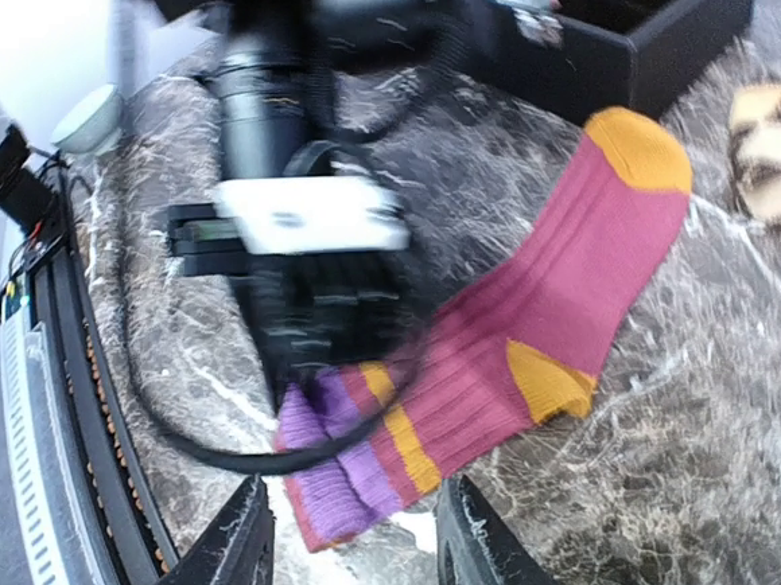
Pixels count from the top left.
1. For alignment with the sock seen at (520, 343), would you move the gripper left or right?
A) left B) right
B
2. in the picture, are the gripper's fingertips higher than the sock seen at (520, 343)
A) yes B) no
B
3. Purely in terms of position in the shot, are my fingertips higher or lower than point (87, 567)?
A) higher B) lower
A
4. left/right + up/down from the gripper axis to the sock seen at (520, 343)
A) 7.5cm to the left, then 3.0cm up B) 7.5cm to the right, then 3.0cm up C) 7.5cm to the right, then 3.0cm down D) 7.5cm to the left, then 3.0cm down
C
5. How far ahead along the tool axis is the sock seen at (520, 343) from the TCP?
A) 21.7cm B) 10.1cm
B
